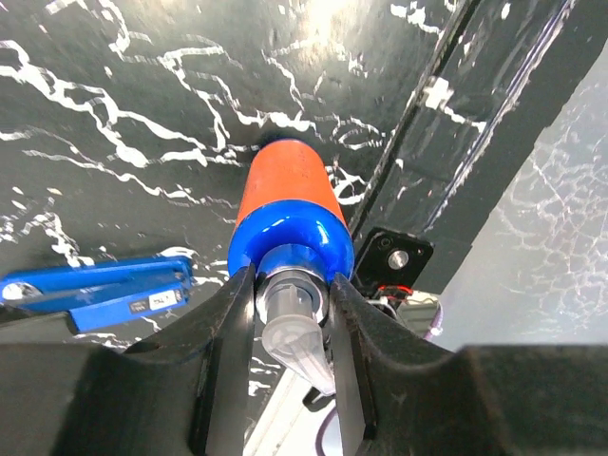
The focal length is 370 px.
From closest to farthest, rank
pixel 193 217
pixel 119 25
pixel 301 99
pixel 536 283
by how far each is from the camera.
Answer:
pixel 119 25 < pixel 301 99 < pixel 193 217 < pixel 536 283

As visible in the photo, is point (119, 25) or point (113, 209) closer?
point (119, 25)

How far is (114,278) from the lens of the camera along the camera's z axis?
304 millimetres

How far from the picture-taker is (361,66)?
266mm

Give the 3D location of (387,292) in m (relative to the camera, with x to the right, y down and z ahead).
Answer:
(0.092, 0.063, 0.380)

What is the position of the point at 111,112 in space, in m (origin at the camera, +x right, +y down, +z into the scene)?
(-0.126, -0.080, 0.252)

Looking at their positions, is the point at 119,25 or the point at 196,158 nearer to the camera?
the point at 119,25

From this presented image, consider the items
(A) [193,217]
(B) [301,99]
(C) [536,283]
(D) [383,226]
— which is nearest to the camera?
(B) [301,99]

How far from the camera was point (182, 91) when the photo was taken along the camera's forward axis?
0.253 m

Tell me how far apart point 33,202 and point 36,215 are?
0.010 metres

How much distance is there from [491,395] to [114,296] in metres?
0.297

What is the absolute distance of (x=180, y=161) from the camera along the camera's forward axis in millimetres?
277

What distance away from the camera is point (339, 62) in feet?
0.857

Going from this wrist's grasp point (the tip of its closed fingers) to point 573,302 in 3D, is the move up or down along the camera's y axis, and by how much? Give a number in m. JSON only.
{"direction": "down", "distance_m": 0.070}

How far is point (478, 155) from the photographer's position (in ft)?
1.045

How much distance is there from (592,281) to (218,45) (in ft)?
1.592

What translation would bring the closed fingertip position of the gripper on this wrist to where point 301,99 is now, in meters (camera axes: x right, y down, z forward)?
(0.005, -0.114, 0.121)

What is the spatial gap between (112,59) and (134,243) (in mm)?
139

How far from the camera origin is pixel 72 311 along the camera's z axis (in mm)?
269

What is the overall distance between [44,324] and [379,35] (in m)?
0.314

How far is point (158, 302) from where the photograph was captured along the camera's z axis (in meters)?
0.291

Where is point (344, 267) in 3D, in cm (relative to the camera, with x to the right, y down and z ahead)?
(2.0, 1.6, 16.1)

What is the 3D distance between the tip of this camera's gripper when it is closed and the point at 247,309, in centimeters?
4.2

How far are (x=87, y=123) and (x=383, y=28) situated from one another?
0.213 meters

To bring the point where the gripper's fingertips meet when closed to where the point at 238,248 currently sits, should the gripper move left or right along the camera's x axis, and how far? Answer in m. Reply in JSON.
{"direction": "left", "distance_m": 0.023}

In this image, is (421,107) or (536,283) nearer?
(421,107)

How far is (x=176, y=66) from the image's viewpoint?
0.244m
